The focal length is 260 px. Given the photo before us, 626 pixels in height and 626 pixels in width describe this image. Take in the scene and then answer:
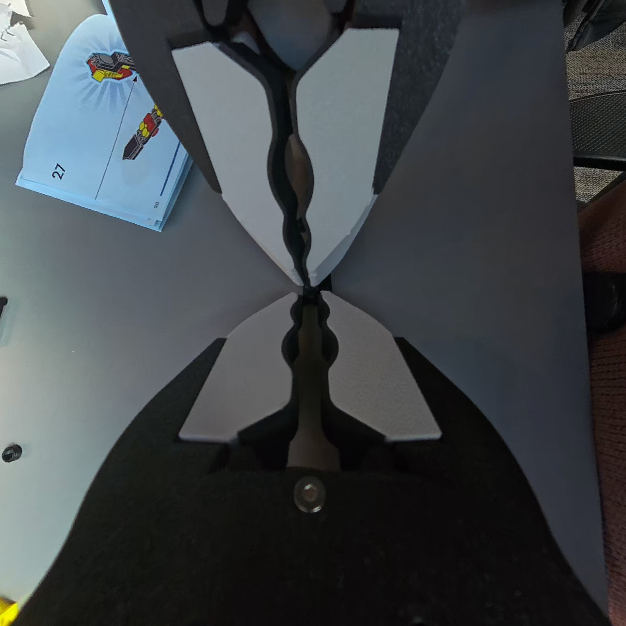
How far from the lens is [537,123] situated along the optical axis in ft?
0.52

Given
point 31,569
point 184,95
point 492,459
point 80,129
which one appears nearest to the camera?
point 492,459

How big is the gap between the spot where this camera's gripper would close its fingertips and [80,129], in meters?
0.18

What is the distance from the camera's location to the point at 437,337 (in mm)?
142

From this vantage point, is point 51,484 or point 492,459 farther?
point 51,484

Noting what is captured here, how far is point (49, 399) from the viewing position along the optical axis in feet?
0.47

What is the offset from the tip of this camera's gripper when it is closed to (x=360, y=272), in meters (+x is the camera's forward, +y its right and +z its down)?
(0.006, 0.027, -0.014)

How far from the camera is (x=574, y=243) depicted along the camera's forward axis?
5.78 inches

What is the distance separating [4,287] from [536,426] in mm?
304

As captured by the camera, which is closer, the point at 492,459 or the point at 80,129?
the point at 492,459

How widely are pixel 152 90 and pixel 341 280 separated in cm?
10.7

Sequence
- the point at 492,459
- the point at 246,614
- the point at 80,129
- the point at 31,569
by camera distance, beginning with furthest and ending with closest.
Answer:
the point at 80,129 → the point at 31,569 → the point at 492,459 → the point at 246,614

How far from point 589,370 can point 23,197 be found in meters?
0.34

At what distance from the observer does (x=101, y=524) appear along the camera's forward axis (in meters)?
0.05

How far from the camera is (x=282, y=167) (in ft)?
0.33

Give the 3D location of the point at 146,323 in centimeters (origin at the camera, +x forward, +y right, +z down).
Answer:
(14.8, -9.4, 0.6)

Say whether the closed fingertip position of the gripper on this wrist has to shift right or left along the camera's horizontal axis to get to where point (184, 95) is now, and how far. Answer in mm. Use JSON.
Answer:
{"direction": "left", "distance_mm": 39}

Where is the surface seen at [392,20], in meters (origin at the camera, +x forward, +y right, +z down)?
(0.064, 0.019, -0.071)

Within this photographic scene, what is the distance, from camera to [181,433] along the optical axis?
6.3cm

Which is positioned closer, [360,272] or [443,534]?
[443,534]

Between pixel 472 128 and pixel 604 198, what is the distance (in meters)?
0.09

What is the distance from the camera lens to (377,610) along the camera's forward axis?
1.47 inches

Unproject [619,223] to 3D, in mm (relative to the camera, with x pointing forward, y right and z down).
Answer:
(136, 159, -46)

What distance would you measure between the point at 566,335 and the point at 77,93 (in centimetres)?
31.8

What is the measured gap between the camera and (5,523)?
133 mm

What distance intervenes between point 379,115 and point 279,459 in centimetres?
14.9

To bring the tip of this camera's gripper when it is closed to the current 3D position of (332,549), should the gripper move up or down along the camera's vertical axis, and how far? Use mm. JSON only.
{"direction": "down", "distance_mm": 48}
